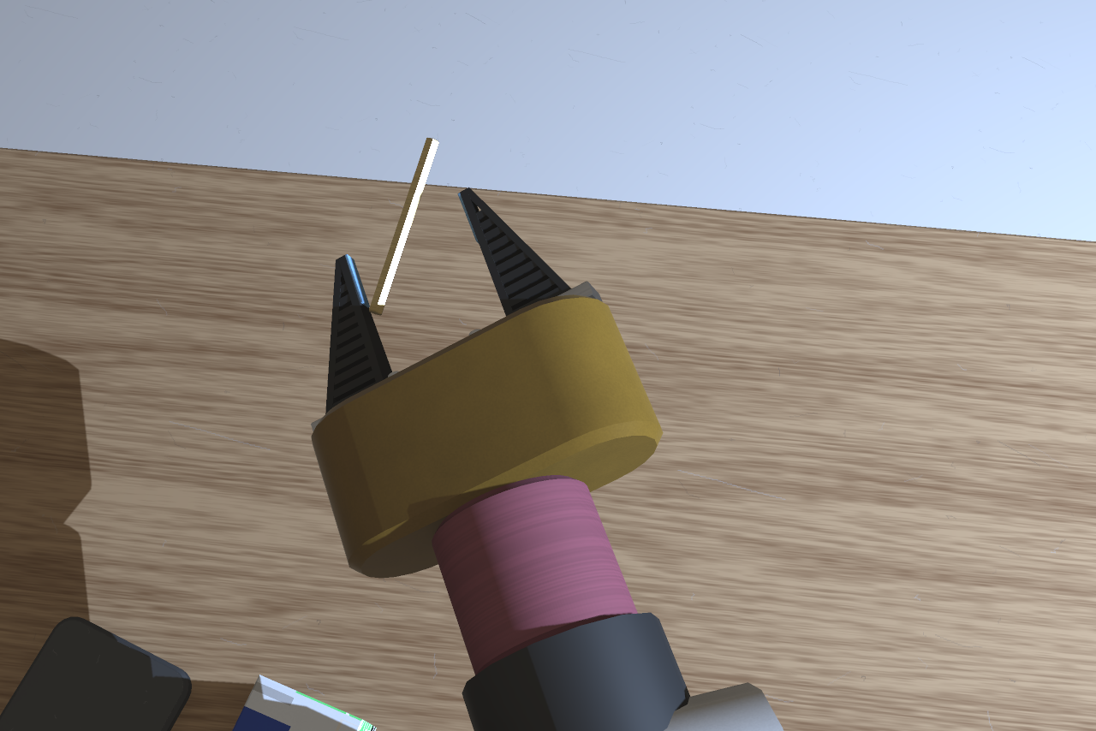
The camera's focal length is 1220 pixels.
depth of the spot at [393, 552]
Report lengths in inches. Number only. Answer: 16.9
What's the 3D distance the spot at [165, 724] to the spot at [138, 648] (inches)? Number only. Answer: 1.5
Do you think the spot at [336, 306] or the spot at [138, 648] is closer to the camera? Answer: spot at [336, 306]
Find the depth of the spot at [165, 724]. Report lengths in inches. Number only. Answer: 21.4
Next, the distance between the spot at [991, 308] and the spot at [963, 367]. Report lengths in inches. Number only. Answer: 1.5
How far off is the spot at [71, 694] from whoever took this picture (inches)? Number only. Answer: 21.6
